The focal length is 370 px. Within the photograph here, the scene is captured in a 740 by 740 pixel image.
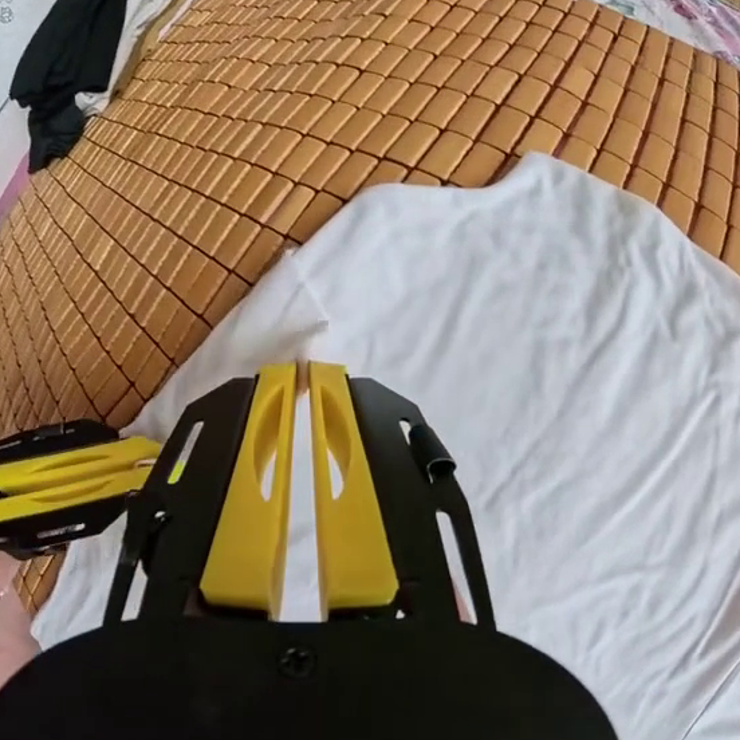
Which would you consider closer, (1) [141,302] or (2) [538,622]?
(2) [538,622]

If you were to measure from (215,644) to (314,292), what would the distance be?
0.174 meters

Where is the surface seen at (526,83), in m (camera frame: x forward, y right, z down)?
(0.197, 0.112, -0.184)

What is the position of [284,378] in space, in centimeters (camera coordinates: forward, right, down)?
(10.7, -2.5, 0.3)

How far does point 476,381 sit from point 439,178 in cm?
11.6

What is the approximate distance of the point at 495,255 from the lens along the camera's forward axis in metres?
0.182

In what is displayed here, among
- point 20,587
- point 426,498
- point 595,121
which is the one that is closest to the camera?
point 426,498

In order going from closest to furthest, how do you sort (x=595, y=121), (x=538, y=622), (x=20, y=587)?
(x=538, y=622) < (x=595, y=121) < (x=20, y=587)

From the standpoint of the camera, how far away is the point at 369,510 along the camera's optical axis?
2.86 inches

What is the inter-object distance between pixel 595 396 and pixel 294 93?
292 mm

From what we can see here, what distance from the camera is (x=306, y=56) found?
25.7 cm

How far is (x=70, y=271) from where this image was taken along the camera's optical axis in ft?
0.965

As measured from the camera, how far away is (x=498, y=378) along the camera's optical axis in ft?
0.565

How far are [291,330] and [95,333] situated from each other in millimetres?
198

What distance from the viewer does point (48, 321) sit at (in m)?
0.289

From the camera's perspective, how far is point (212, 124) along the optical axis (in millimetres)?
272

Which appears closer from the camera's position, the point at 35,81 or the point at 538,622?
the point at 538,622

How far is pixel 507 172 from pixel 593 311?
0.090 meters

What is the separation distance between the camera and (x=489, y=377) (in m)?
0.173

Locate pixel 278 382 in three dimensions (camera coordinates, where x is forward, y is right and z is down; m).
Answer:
(0.104, -0.026, 0.004)

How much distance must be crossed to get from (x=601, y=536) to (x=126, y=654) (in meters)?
0.180

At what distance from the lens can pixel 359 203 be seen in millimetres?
195

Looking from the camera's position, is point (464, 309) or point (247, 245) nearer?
point (464, 309)
